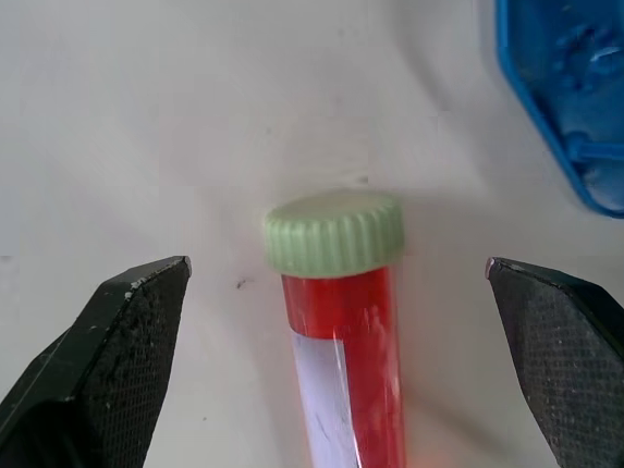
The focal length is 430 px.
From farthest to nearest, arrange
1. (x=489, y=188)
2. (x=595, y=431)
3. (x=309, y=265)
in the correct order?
(x=489, y=188) > (x=309, y=265) > (x=595, y=431)

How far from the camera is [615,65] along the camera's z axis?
0.10 meters

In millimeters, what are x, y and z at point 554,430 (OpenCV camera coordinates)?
(43, 35, 77)

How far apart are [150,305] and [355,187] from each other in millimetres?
65

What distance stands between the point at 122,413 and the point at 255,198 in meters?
0.07

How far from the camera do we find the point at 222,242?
0.387 feet

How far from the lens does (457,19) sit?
10.7cm

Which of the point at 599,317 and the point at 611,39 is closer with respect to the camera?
the point at 599,317

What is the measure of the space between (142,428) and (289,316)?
0.05 m

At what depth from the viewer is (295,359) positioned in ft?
0.39

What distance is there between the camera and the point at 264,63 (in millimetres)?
109

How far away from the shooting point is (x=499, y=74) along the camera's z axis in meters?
0.11

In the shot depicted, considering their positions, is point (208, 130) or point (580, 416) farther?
point (208, 130)

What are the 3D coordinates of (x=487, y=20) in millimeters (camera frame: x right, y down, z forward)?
(43, -53, 106)

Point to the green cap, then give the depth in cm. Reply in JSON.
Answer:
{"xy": [333, 233], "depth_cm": 9.9}

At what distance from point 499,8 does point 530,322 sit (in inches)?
2.89

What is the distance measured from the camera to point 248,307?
0.12m

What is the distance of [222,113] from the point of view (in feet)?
0.36
